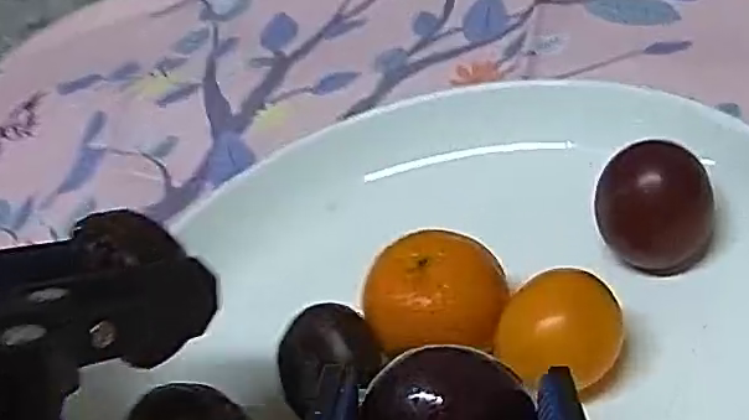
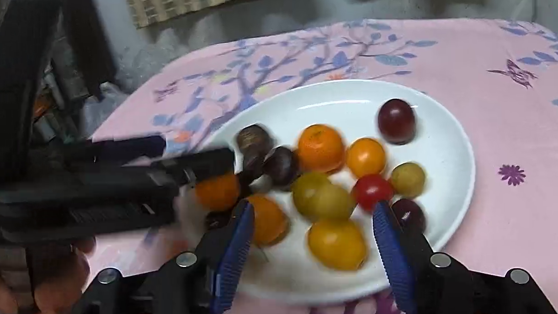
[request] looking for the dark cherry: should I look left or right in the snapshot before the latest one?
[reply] Right
